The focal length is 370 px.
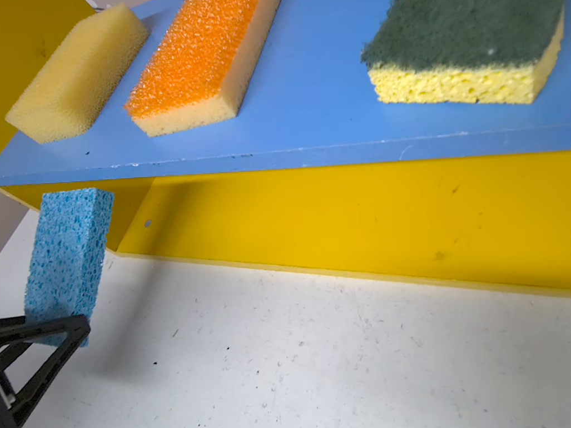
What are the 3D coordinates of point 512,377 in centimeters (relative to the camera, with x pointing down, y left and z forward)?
(9.1, -13.6, 19.9)

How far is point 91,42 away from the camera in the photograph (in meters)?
0.33

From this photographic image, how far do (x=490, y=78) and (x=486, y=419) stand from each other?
17.9 cm

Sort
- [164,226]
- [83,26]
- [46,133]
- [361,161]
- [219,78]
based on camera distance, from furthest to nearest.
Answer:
[164,226]
[83,26]
[46,133]
[219,78]
[361,161]

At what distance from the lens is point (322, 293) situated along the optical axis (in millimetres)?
303

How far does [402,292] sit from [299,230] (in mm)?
109

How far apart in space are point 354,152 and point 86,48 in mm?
263

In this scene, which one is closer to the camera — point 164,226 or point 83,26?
point 83,26

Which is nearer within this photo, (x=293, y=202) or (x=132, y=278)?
(x=293, y=202)

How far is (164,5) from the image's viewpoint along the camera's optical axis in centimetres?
38.7

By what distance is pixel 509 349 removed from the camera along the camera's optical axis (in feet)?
0.68

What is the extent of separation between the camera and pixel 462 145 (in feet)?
0.45

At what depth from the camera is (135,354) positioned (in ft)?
1.26

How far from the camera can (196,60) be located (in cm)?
23.3

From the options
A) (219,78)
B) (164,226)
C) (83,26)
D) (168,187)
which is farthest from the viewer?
(168,187)

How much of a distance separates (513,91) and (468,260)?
14.3 centimetres

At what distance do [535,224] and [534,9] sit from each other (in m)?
0.15

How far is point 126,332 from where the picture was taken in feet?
1.34

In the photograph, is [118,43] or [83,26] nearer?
[118,43]

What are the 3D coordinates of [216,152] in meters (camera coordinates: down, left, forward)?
(-0.030, 0.035, 0.214)

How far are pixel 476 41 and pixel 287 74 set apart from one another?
113 millimetres

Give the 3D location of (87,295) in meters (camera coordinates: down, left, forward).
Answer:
(0.062, 0.153, 0.331)

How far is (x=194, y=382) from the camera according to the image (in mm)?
328
